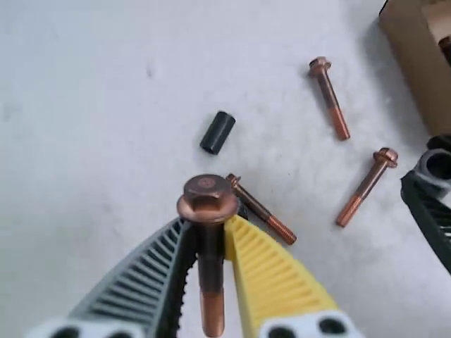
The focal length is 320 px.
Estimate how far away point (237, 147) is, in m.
0.28
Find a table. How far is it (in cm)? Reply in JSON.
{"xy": [282, 105], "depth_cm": 29.0}
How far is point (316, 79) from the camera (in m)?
0.29
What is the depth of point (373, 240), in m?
0.25
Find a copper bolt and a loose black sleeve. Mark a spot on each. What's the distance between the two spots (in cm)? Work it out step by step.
Copper bolt: pixel (205, 261), depth ≈ 12.4 cm
Loose black sleeve: pixel (217, 131), depth ≈ 27.5 cm
Difference across the image ≈ 7.0 cm
Depth difference = 27.5 - 12.4 = 15.1 cm
Straight-line distance = √(difference across the image² + depth difference²) = √(7.0² + 15.1²) = 16.6 cm
